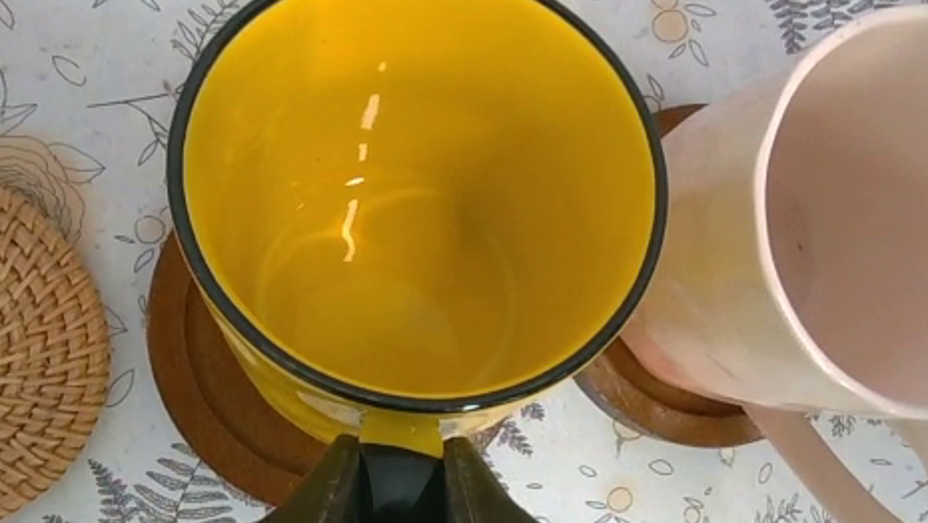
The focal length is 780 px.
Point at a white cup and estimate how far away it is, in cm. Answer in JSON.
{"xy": [857, 266], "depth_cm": 22.7}
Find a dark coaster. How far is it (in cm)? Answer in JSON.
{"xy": [647, 406], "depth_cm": 23.9}
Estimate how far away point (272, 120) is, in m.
0.153
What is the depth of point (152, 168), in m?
0.221
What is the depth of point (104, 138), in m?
0.218
